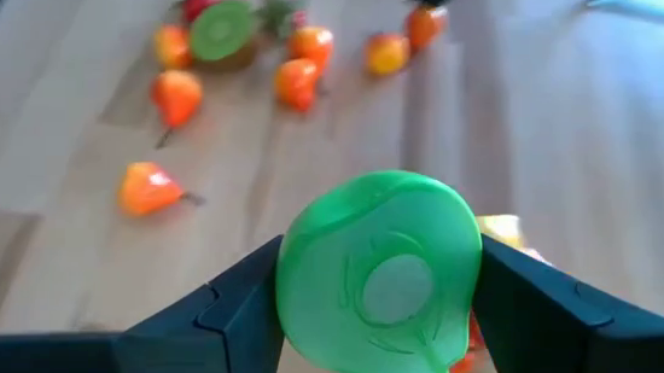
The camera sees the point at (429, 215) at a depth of 3.3 in.
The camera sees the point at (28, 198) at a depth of 9.7 in.
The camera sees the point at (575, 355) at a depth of 2.4 in.
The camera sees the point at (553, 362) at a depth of 2.6 in.
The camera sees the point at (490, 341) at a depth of 3.4 in.
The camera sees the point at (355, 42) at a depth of 12.6 in.
